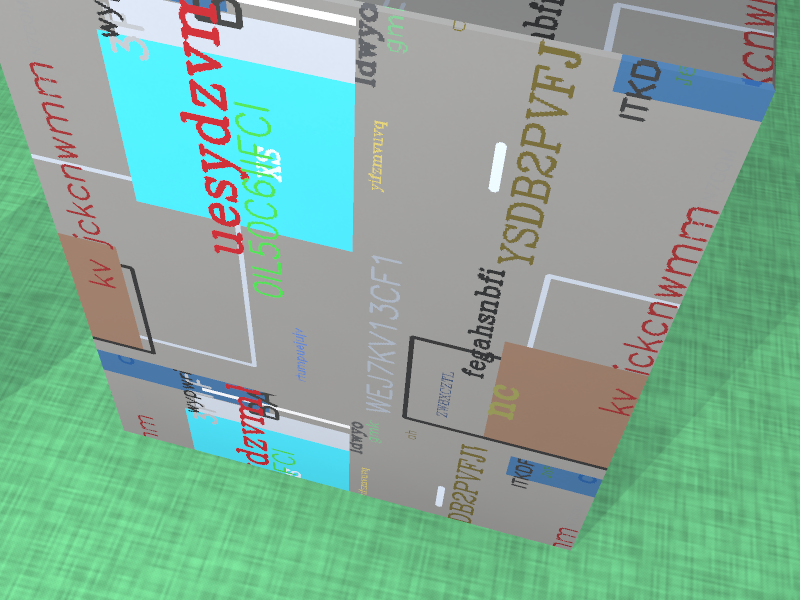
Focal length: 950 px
Q: Ranking the point at [678, 453] and the point at [293, 189] by distance from the camera, which comes out farther? Answer in JSON.
A: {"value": "point at [678, 453]"}
Q: Ranking the point at [449, 569] and the point at [655, 393] by distance from the camera, which comes out farther? Answer in JSON.
A: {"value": "point at [655, 393]"}
Q: Ranking the point at [361, 115] and the point at [445, 487] by distance from the camera, which comes out farther? Answer in JSON.
A: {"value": "point at [445, 487]"}
